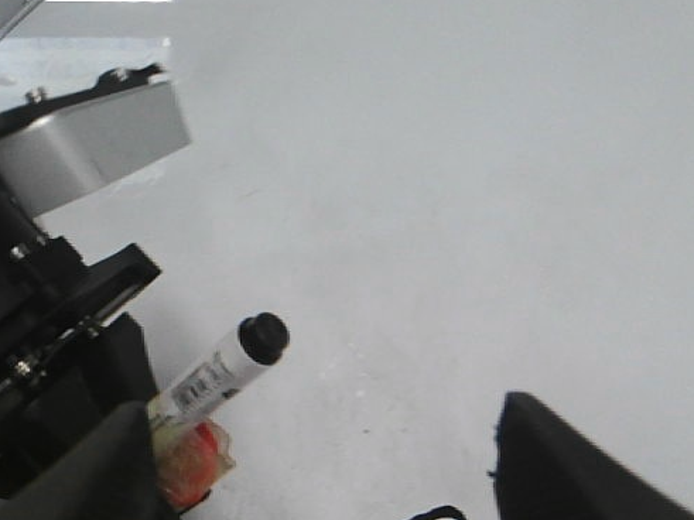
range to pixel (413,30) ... 419 mm
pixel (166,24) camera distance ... 564 mm
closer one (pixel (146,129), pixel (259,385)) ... Pixel (146,129)
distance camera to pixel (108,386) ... 235 mm
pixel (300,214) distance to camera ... 393 mm
